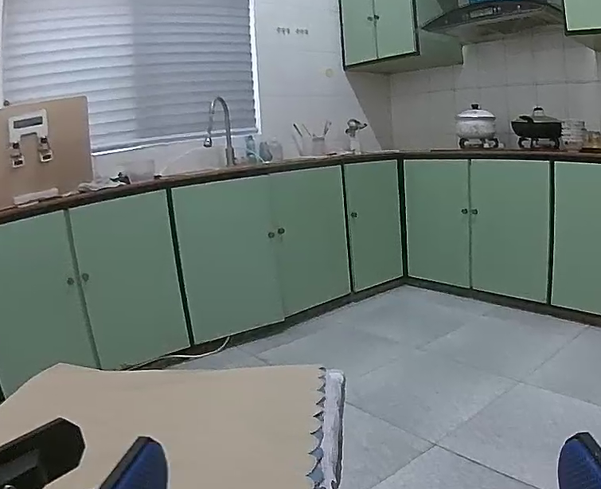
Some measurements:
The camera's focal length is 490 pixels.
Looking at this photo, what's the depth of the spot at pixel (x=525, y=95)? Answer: 2.53 meters
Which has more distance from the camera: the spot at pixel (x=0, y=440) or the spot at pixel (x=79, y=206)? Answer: The spot at pixel (x=79, y=206)
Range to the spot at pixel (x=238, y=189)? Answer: 2.11 meters
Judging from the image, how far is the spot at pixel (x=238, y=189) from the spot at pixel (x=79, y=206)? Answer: 0.70 meters
